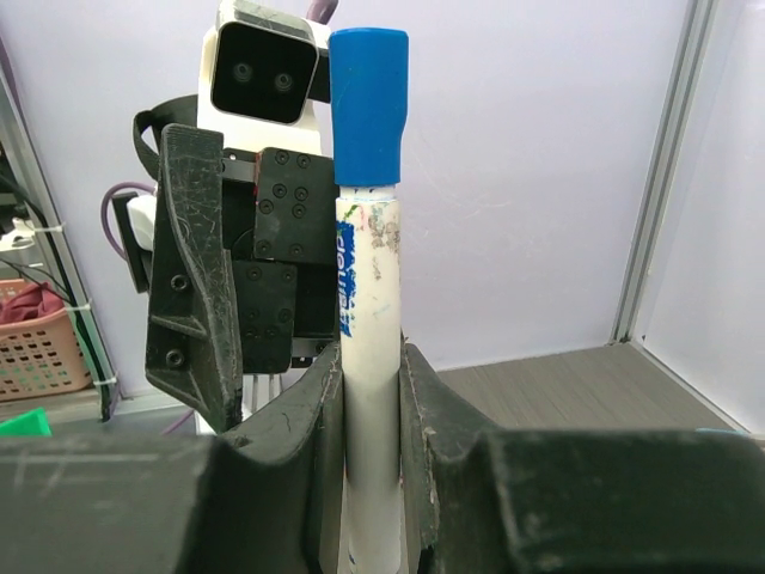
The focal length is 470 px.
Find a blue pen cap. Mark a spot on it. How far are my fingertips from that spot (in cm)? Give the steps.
Where the fingertips would meet: at (369, 348), depth ≈ 14.9 cm
Blue pen cap: at (368, 107), depth ≈ 9.6 cm
Forward = object depth - fingertip depth = 9.6 - 14.9 = -5.3 cm
Right of the fingertips ≈ 0.1 cm
Down from the fingertips ≈ -5.6 cm
Distance = sqrt(forward^2 + right^2 + down^2) = sqrt((-5.3)^2 + 0.1^2 + (-5.6)^2) = 7.7 cm
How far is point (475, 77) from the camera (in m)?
0.72
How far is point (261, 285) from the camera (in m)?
0.20
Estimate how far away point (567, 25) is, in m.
0.71
